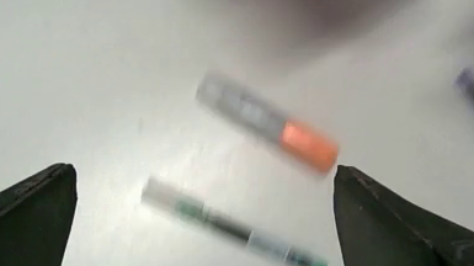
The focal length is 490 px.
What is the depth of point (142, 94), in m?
0.380
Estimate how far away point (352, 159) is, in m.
0.374
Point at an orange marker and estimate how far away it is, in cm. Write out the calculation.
Position in the image: (219, 92)
Edges: (202, 83), (335, 161)
Apparent span = sqrt((335 - 202)^2 + (161 - 83)^2) = 154 px
Actual span ≈ 11.9 cm
Distance = focal length * actual span / apparent span = 490 * 11.9 / 154 = 37.9 cm
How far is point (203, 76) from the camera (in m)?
0.389
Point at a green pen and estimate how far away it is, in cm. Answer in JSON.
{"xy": [161, 196], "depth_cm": 35.4}
